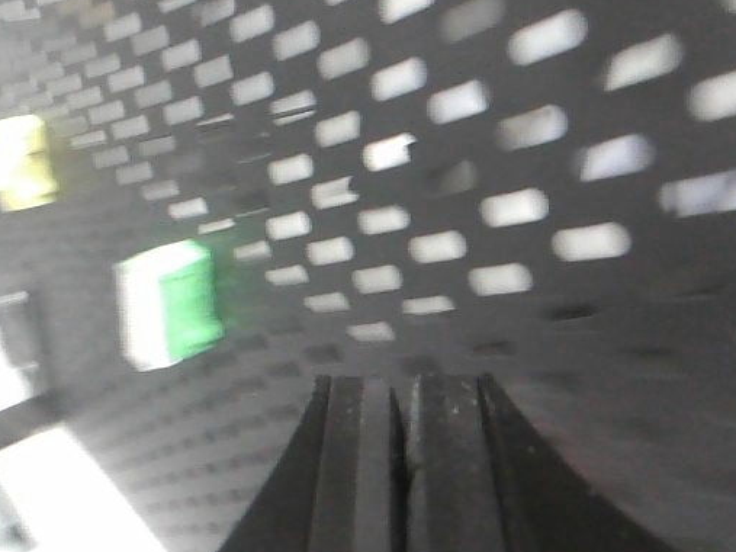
What's the camera's distance to the spot at (232, 413)?
=> Approx. 25.0 cm.
Let me know how far beyond the spot at (530, 211) the spot at (125, 221) sits along the viewing direction.
=> Approx. 13.4 cm.
Figure out whether the spot at (5, 452) or the spot at (603, 263) is nearer the camera.
=> The spot at (603, 263).
